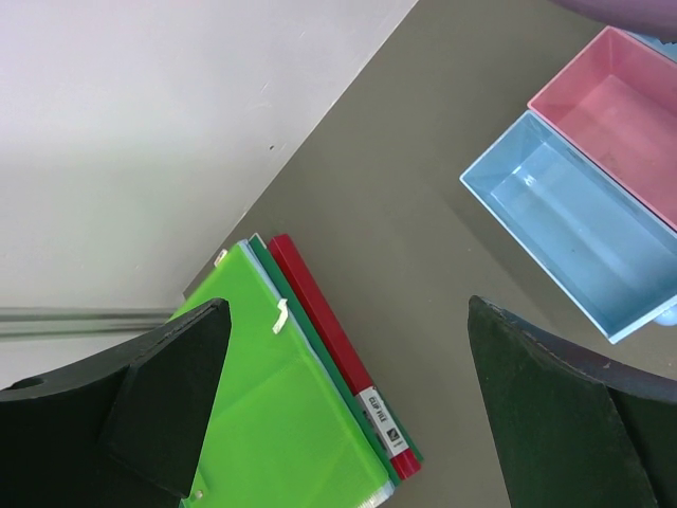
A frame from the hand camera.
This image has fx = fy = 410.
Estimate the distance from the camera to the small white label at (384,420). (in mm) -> I'd say 428 millimeters.
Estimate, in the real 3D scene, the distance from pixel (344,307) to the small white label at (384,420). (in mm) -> Roughly 131 millimeters.
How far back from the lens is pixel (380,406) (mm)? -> The depth is 436 millimeters.
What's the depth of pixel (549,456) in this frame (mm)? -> Its depth is about 88 millimeters.
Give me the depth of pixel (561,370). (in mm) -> It's roughly 83 millimeters from the lens.
